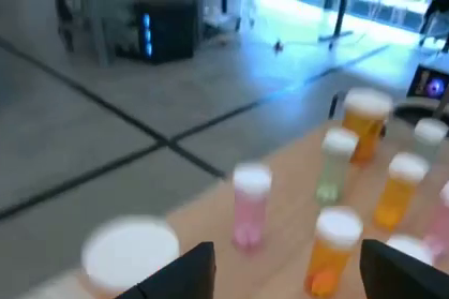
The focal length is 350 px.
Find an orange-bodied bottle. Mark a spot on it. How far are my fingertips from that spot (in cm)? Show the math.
Where the fingertips would meet: pixel (287, 257), depth ≈ 11.0 cm
Orange-bodied bottle: pixel (339, 223), depth ≈ 21.1 cm
Forward = object depth - fingertip depth = 21.1 - 11.0 = 10.1 cm
Right of the fingertips ≈ 4.1 cm
Down from the fingertips ≈ -0.3 cm
Distance = √(forward² + right² + down²) = √(10.1² + 4.1² + (-0.3)²) = 10.9 cm
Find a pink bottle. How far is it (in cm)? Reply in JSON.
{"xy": [250, 173], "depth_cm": 24.3}
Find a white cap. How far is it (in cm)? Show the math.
Position in the image: (131, 247)
Edges: (85, 272), (169, 227)
Size in pixels = √((169 - 85)² + (272 - 227)²) = 95 px
Actual size ≈ 4.6 cm
Distance from the camera = focal length · actual size / size in pixels = 350 · 4.6 / 95 = 16.9 cm
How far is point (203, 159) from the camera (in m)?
2.15
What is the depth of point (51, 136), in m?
2.21
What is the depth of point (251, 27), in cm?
435.3
